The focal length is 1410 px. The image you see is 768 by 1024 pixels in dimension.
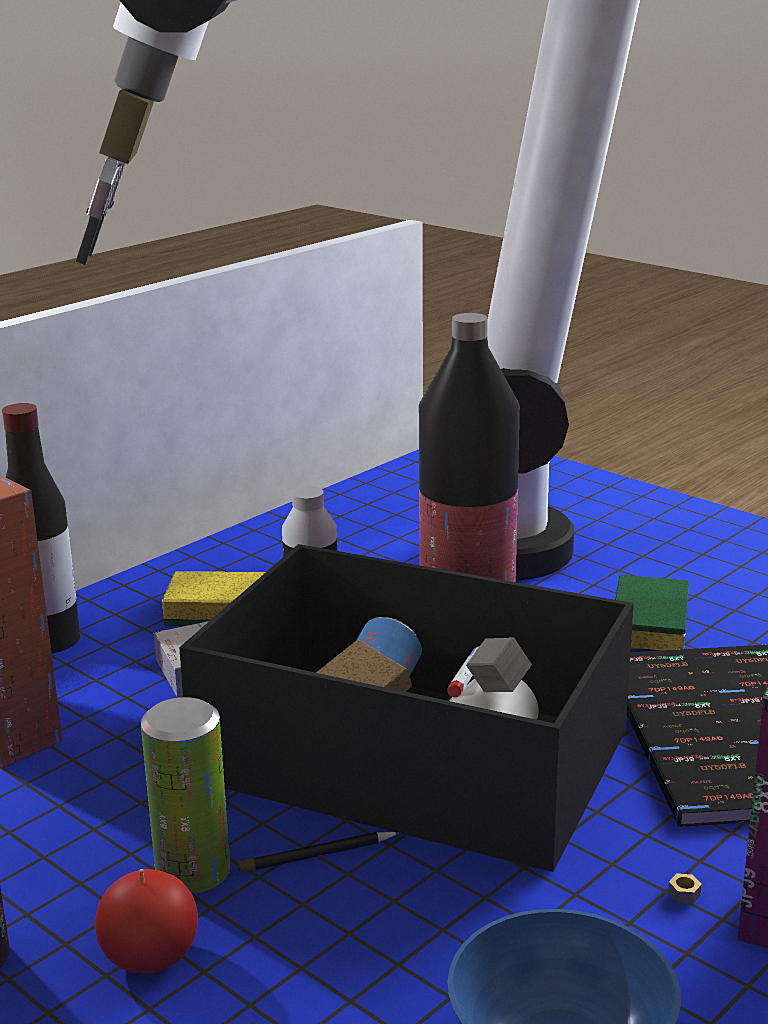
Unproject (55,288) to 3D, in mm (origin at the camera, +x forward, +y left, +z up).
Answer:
(5727, 1333, 907)

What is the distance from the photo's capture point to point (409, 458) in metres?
1.749

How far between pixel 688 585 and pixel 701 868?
405 millimetres

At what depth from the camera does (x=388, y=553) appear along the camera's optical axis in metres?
1.499

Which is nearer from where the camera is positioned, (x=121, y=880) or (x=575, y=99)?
(x=121, y=880)

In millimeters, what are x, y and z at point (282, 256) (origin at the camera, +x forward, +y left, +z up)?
(1638, 118, 297)

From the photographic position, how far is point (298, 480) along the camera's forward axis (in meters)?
1.756

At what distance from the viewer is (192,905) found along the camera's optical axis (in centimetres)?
91.5

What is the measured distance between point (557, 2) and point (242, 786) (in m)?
0.734

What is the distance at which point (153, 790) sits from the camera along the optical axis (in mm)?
960

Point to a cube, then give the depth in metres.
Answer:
(499,665), 1.049 metres

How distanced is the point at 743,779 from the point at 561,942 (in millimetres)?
260

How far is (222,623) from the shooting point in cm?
112.0

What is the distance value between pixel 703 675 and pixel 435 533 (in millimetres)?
264

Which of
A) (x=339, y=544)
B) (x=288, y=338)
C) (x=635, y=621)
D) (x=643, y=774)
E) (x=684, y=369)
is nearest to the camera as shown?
(x=643, y=774)

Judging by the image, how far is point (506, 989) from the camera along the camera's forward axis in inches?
34.73

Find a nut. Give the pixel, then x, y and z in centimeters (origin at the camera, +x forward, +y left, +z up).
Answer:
(684,888), at (98.9, -21.1, -26.4)

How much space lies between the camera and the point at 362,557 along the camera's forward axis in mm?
1212

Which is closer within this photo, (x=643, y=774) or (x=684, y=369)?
(x=643, y=774)
